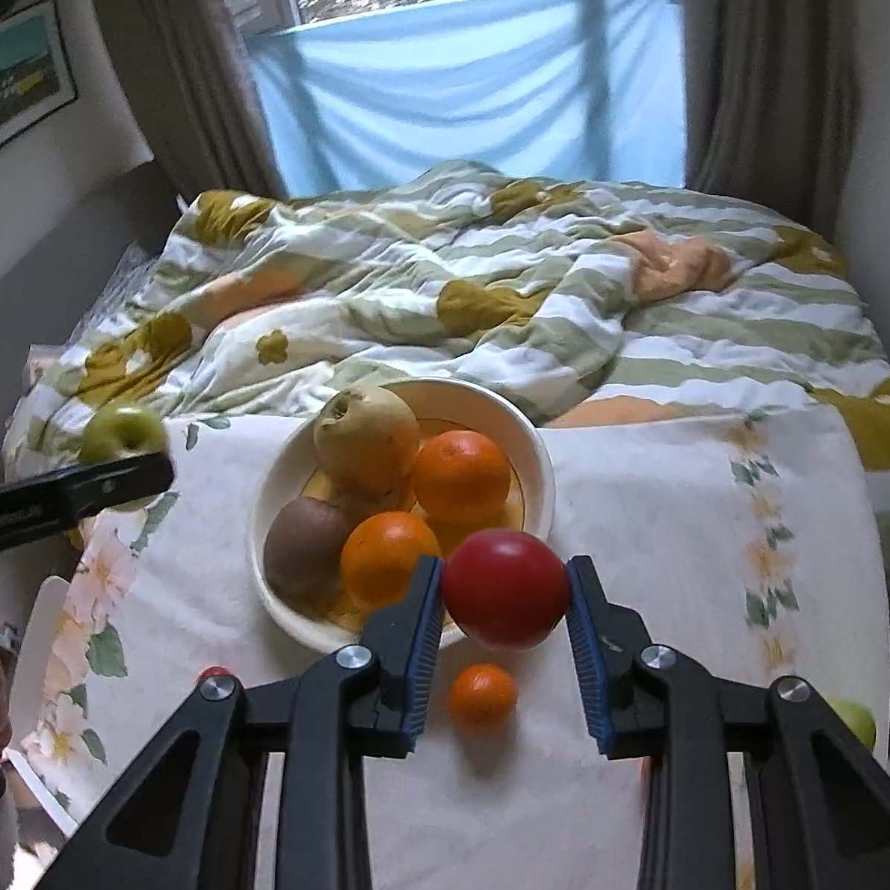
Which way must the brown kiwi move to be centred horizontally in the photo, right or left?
right
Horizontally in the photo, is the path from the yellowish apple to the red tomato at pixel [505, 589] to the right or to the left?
right
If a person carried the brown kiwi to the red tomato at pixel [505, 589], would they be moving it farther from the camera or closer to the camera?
closer
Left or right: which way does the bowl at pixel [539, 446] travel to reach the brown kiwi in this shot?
left
